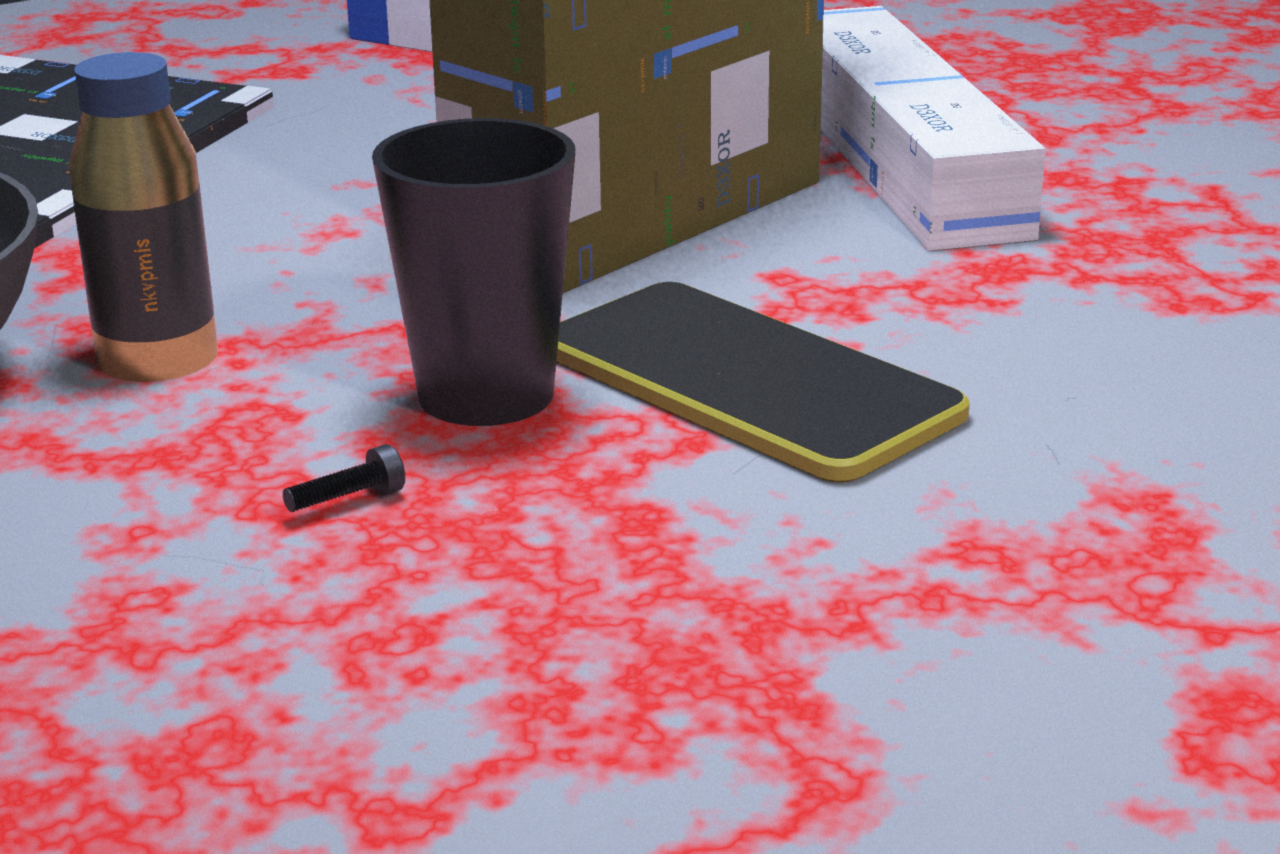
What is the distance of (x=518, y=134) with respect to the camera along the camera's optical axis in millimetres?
714

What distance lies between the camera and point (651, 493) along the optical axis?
66.6 centimetres

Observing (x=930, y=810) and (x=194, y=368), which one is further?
(x=194, y=368)

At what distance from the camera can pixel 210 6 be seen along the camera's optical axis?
1.155 metres

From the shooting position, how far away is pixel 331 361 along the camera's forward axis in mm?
755

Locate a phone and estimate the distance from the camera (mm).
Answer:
(760,380), 718 mm

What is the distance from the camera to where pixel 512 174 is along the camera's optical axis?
0.720 metres

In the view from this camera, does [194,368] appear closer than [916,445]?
No

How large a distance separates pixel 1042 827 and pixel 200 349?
14.27 inches

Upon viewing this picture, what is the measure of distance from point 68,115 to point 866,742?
57.1 centimetres

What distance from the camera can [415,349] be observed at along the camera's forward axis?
70.6 centimetres

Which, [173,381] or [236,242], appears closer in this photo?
[173,381]

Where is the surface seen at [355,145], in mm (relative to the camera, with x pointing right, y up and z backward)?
(-127, 125, -955)

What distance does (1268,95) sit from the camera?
3.284ft

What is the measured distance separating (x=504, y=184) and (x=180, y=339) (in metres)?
0.147

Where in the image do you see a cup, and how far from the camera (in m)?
(479, 261), 0.674 m

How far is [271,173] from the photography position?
36.39 inches

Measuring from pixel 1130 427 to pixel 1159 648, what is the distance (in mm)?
133

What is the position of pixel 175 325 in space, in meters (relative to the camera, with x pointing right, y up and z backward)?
(-0.160, 0.035, -0.736)
